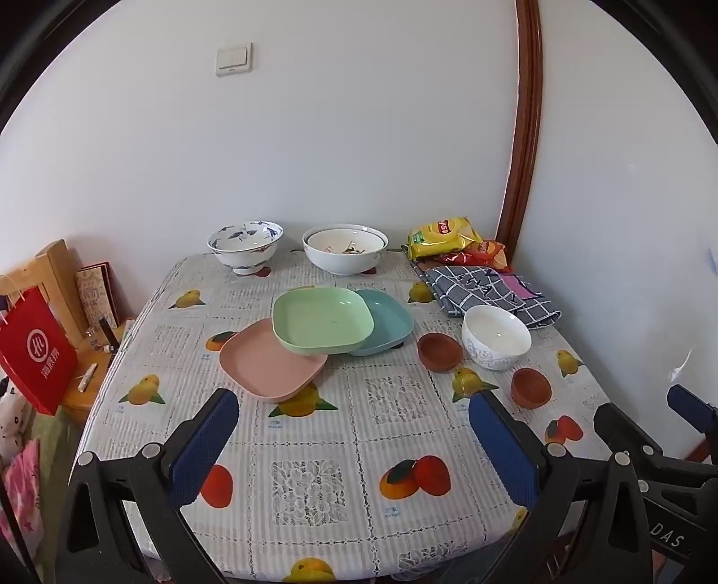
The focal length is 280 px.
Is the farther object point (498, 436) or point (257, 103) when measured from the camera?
point (257, 103)

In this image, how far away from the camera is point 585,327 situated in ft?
1.681

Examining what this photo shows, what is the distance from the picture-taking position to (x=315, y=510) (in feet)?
0.748

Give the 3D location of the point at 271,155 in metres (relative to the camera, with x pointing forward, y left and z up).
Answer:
(0.574, 0.202, 0.384)

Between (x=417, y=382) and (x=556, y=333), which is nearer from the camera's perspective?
(x=417, y=382)

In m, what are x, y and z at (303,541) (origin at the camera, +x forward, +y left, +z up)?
(0.198, 0.050, -0.224)

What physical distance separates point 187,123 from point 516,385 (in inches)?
34.65

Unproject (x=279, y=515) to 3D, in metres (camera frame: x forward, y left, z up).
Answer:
(0.219, 0.076, -0.206)

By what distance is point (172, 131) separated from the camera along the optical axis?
47.2 centimetres

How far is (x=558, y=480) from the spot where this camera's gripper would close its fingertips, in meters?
0.099

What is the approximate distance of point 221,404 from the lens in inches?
3.66

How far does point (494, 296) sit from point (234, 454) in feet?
1.777

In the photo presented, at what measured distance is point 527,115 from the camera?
1.733 ft

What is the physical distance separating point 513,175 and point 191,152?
90.2cm

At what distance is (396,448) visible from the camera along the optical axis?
29.5 cm

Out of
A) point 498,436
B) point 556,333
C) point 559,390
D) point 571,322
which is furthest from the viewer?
point 571,322

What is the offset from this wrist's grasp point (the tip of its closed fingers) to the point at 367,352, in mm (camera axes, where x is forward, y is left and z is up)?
(268, -19, -23)

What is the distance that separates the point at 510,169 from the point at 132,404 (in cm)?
105.4

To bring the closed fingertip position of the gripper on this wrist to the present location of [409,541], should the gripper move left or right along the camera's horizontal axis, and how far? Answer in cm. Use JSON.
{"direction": "right", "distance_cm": 5.5}

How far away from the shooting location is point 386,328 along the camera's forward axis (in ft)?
1.509

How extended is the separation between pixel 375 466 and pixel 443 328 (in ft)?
0.930

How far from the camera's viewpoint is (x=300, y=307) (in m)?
0.438

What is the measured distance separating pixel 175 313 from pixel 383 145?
616mm

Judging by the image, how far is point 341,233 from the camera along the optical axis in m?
0.683

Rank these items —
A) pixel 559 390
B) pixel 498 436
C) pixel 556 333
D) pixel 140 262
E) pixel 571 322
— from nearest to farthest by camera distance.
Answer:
1. pixel 498 436
2. pixel 559 390
3. pixel 556 333
4. pixel 571 322
5. pixel 140 262

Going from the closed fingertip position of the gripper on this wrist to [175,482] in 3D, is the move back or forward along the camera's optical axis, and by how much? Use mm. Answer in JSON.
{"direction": "back", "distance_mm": 75}

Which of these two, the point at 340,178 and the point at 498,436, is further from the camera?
the point at 340,178
